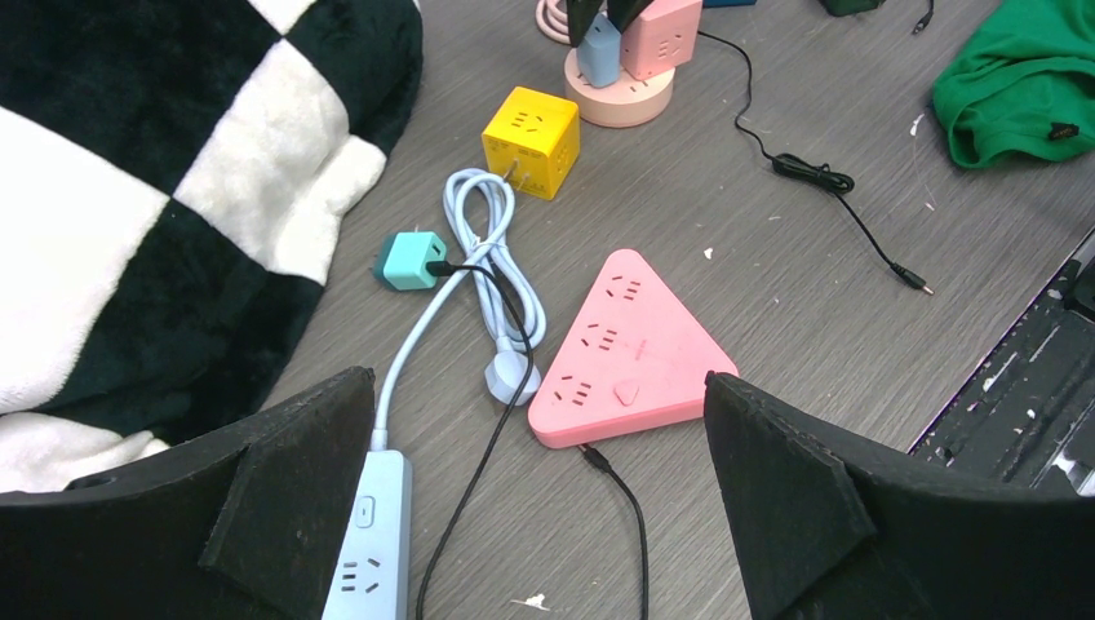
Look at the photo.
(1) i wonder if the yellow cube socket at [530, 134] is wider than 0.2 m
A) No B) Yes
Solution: A) No
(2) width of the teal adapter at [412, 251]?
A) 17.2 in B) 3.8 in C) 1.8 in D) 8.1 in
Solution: C) 1.8 in
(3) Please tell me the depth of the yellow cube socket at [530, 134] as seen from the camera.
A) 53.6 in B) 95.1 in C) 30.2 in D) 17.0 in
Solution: D) 17.0 in
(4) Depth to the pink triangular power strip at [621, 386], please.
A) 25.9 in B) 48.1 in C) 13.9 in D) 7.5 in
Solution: C) 13.9 in
